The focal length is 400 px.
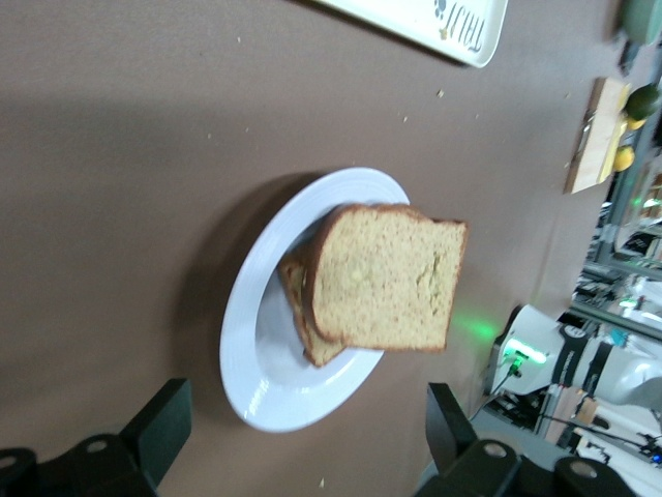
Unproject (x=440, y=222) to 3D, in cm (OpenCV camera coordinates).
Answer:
(8.5, -2.5, 32.2)

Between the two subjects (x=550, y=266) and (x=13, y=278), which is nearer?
(x=13, y=278)

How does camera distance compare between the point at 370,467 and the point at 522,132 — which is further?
the point at 522,132

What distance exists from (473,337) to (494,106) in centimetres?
39.8

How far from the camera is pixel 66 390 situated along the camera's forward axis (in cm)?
21.8

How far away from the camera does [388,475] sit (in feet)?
2.009

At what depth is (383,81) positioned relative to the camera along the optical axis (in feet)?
1.092

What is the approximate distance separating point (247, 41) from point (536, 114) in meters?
0.537

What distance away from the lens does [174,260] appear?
0.242 meters

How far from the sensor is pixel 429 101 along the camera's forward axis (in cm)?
39.2

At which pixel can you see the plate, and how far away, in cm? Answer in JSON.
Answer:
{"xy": [247, 352], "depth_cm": 26.7}

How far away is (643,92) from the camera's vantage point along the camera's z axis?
0.998 m

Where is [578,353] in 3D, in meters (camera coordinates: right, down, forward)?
(0.493, 0.203, 0.802)

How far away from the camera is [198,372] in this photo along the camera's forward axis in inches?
11.06

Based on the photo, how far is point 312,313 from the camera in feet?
0.899

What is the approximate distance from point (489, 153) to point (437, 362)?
318 mm

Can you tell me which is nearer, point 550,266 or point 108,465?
point 108,465

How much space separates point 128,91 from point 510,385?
933 mm
